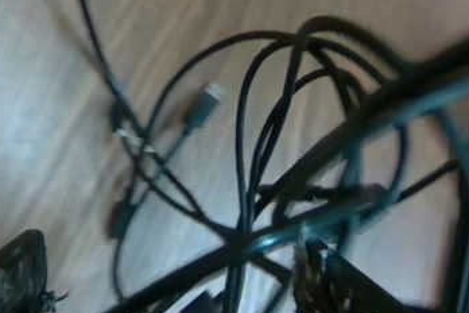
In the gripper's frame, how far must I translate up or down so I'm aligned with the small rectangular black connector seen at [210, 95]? 0.064 m down
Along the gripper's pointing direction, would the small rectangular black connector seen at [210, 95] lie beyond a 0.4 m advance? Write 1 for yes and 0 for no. 0
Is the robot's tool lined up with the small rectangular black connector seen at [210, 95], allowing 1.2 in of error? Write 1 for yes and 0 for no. 0
